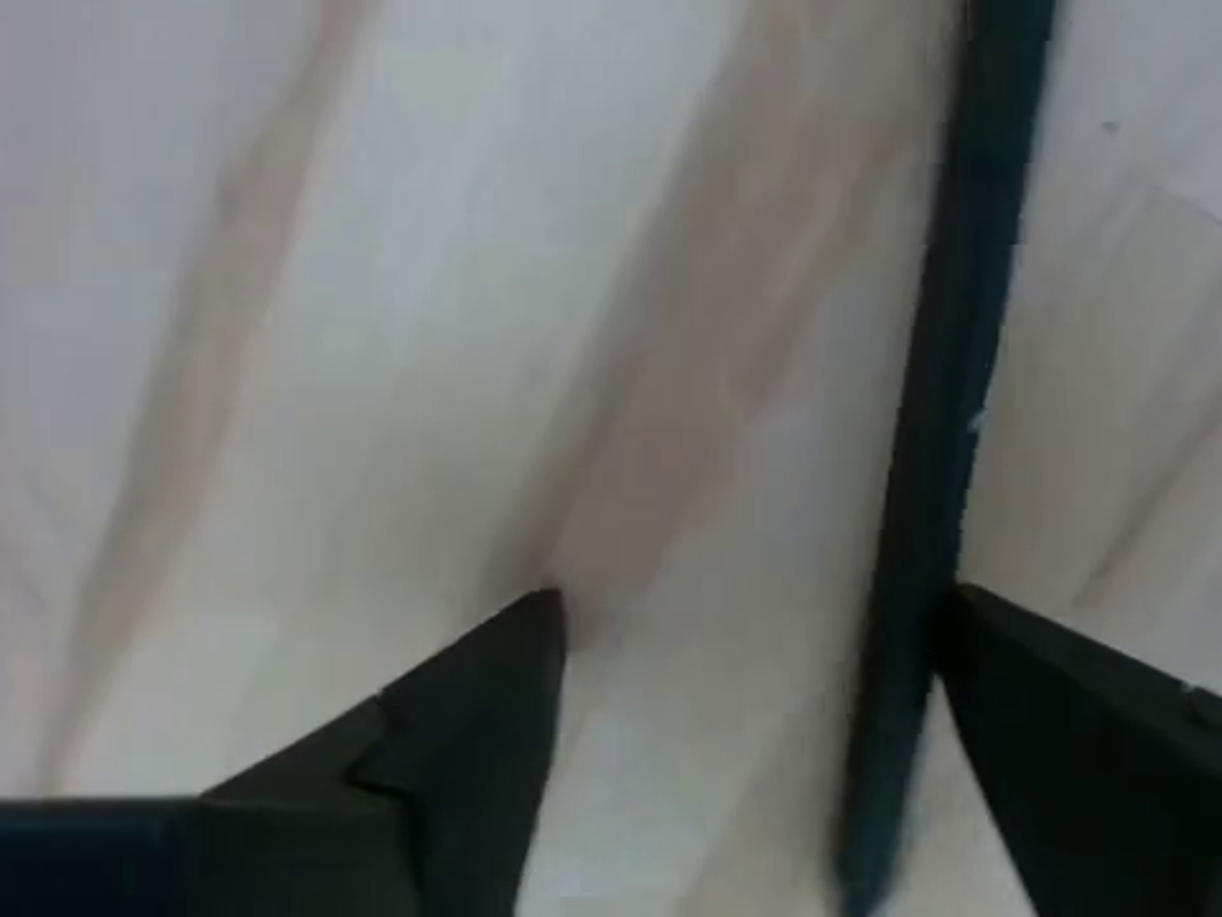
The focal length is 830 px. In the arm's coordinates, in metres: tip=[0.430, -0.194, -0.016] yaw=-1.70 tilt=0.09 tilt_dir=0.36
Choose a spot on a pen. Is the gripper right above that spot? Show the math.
Pen: pixel (930, 485)
Going straight down, the gripper lands at: (744, 611)
Offset right in the picture ≈ 0.017 m
Offset up in the picture ≈ 0.025 m
Picture right, in the arm's axes = (cos(yaw), sin(yaw)) = (cos(-1.70), sin(-1.70)) = (-0.129, -0.992)
Picture up, in the arm's axes = (-sin(yaw), cos(yaw)) = (0.992, -0.129)
Move = offset right × picture right + offset up × picture up = 0.017 × (-0.129, -0.992) + 0.025 × (0.992, -0.129) = (0.023, -0.020) m
New position = tip + move = (0.430, -0.194) + (0.023, -0.020) = (0.453, -0.214) m
Length of the move = √(0.023² + (-0.020)²) = 0.030 m
Lined up (within 0.02 m)? 0.030 ≥ 0.02, so no
